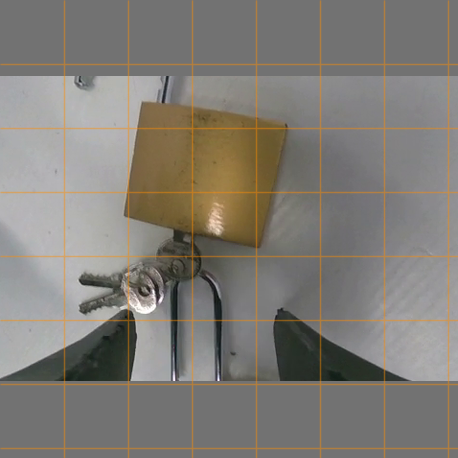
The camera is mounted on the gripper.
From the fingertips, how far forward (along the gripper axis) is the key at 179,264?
Moving straight along its axis, the tool tip reaches the level of the key at 179,264 after 0.7 inches.

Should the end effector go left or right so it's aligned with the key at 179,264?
In this image, the key at 179,264 sits on the gripper's left.

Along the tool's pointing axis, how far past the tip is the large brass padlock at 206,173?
Depth-wise, along the approach, the large brass padlock at 206,173 lies in front of the fingers by 1.3 inches.

